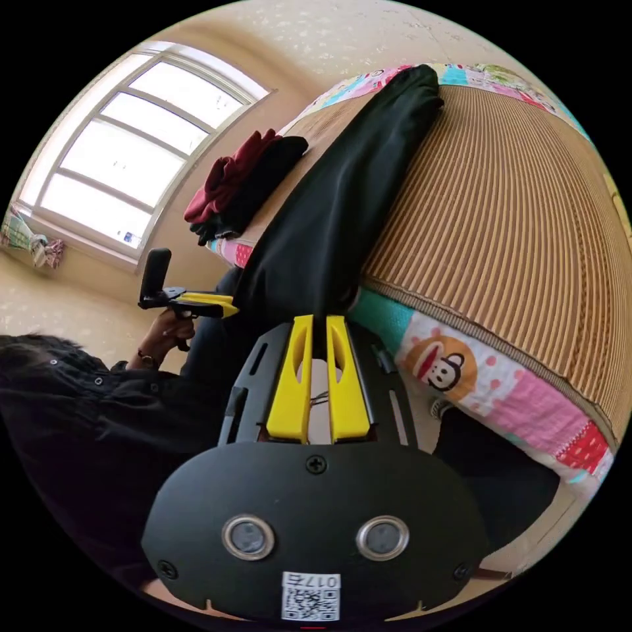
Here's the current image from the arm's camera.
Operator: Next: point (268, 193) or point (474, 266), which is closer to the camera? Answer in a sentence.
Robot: It looks like point (474, 266) is nearer.
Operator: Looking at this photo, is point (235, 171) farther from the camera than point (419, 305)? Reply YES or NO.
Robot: YES.
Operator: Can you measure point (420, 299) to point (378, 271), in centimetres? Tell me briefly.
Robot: 5.6 cm or so.
